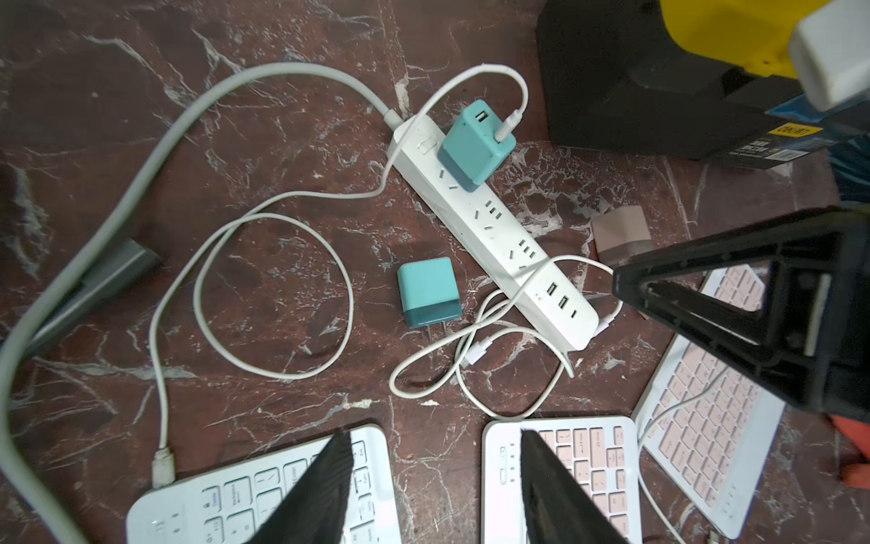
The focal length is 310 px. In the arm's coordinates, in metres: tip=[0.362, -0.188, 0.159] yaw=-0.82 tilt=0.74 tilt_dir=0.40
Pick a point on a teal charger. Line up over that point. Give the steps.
Teal charger: at (473, 146)
Spot straight below the gripper: (376, 384)
Offset right in the image ≈ 0.052 m
Offset up in the image ≈ 0.153 m
Image right, in the arm's axes = (cos(yaw), sin(yaw)) = (cos(-0.82), sin(-0.82)) = (0.682, -0.731)
Image up, in the arm's axes = (-sin(yaw), cos(yaw)) = (0.731, 0.682)
Move = offset right * image right + offset up * image up = 0.052 * (0.682, -0.731) + 0.153 * (0.731, 0.682) = (0.147, 0.066) m
Goal = tip + move = (0.362, -0.188) + (0.147, 0.066) = (0.509, -0.122) m
Length of the move = sqrt(0.147^2 + 0.066^2) = 0.161 m
Already lined up (within 0.02 m)? 0.161 >= 0.02, so no
